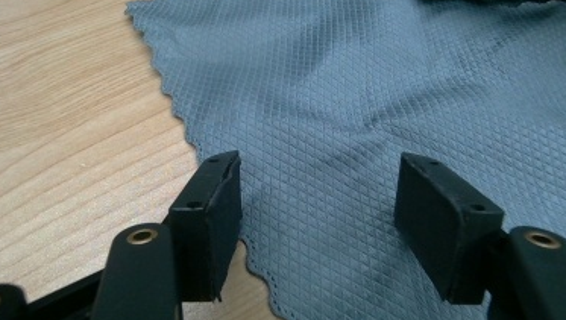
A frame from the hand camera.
- point [246, 78] depth value: 14.0 centimeters
- the grey microfibre cloth at [389, 97] z distance from camera: 12.4 centimeters
- point [161, 52] distance from lens: 14.9 centimeters
- far object point [392, 128] vs point [381, 75]: point [381, 75]
- point [122, 190] z-depth: 11.4 centimeters
